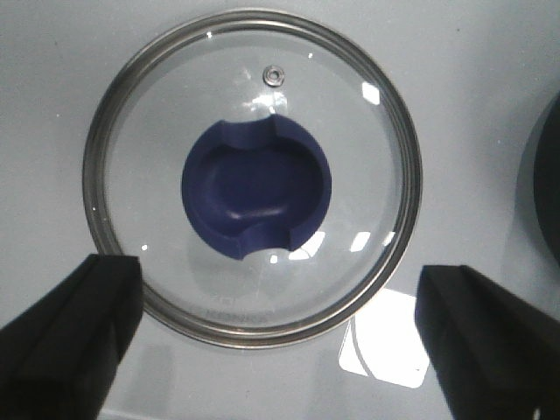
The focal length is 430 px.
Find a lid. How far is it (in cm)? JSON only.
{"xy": [251, 159], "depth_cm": 18.1}
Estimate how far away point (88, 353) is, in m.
0.074
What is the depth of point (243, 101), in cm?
22.8
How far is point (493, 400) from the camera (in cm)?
7.0
